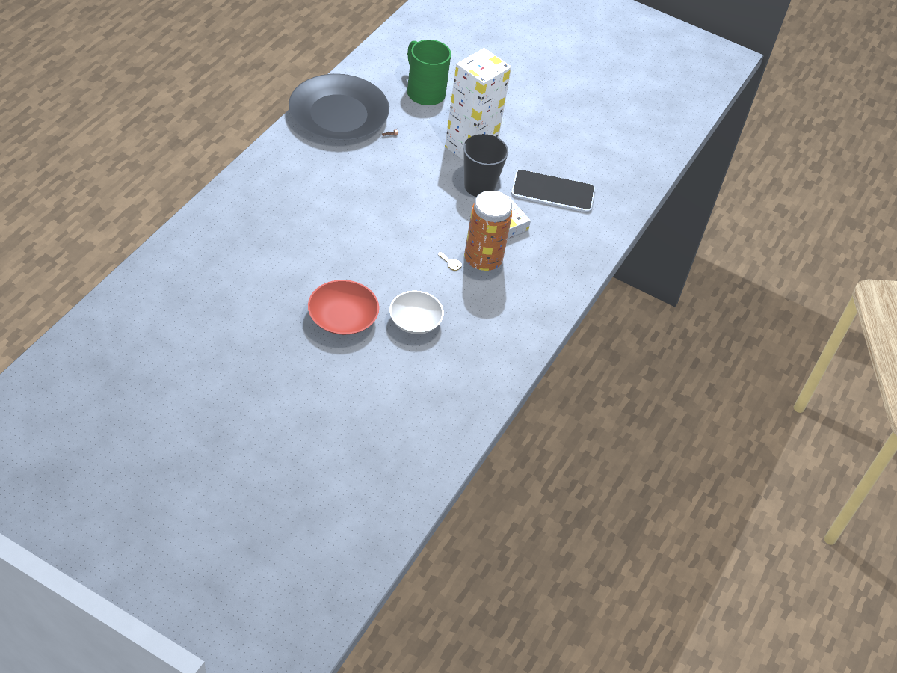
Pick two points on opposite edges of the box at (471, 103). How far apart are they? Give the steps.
True span: about 9.8 cm
Endpoints: (451, 100), (503, 109)
Span in pixels = sqrt((503 - 451)^2 + (109 - 100)^2) = 53 px
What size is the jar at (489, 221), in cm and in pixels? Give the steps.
True span: about 14.5 cm
Endpoints: (480, 269), (496, 190)
Span in pixels = sqrt((496 - 480)^2 + (269 - 190)^2) = 81 px
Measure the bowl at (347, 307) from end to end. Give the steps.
True span: about 11.8 cm
Endpoints: (308, 307), (378, 307)
Span in pixels = 378 - 308 = 70 px
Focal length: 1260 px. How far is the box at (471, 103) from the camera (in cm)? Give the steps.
Depth = focal length * true span / span in pixels = 1260 * 9.8 / 53 = 233.0 cm
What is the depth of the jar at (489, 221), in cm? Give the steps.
Depth = focal length * true span / span in pixels = 1260 * 14.5 / 81 = 225.6 cm
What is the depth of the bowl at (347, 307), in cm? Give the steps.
Depth = focal length * true span / span in pixels = 1260 * 11.8 / 70 = 212.4 cm
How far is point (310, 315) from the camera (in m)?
2.100
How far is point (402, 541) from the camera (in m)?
1.874
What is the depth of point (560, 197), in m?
2.372
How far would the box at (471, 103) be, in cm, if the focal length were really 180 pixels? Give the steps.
Depth = focal length * true span / span in pixels = 180 * 9.8 / 53 = 33.3 cm
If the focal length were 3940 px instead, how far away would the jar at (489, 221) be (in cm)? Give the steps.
Depth = focal length * true span / span in pixels = 3940 * 14.5 / 81 = 705.3 cm
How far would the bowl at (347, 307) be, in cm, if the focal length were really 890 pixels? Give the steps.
Depth = focal length * true span / span in pixels = 890 * 11.8 / 70 = 150.0 cm
